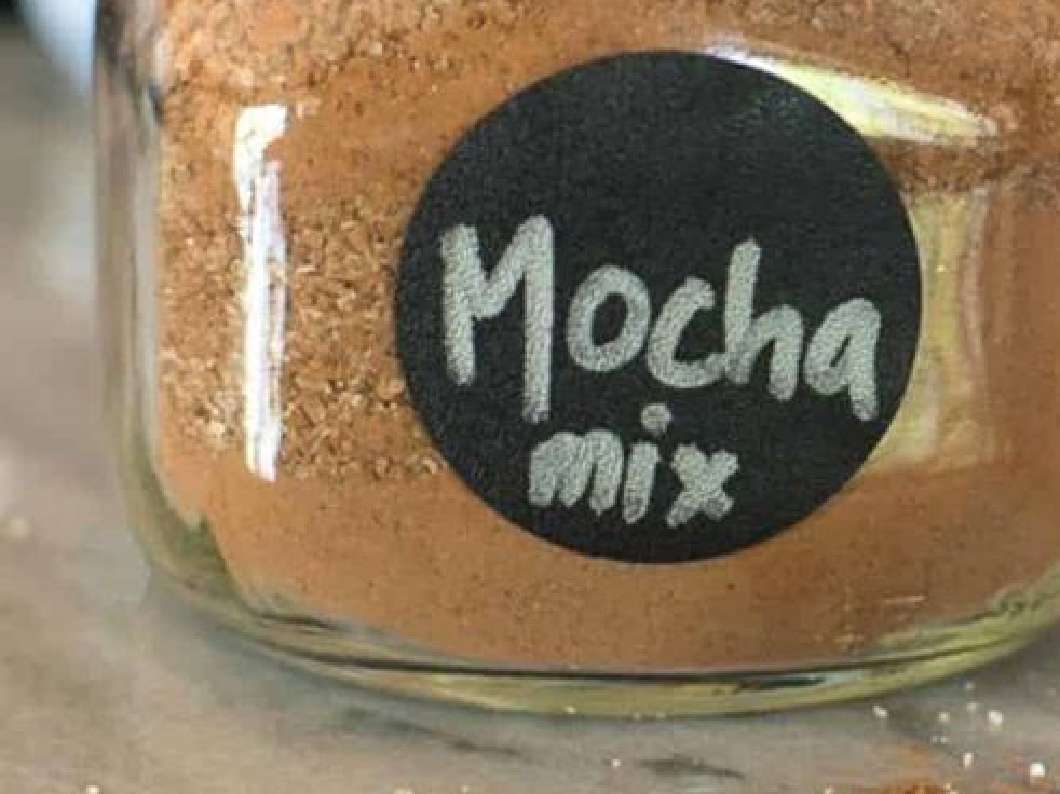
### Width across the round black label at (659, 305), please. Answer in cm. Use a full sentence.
Side to side, the width of the round black label at (659, 305) is about 4 cm.

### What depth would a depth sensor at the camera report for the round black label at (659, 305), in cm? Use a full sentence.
The camera's distance to the round black label at (659, 305) comes out to 35 cm.

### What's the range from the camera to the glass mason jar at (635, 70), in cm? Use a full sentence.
The distance from the camera to the glass mason jar at (635, 70) is 35 cm.

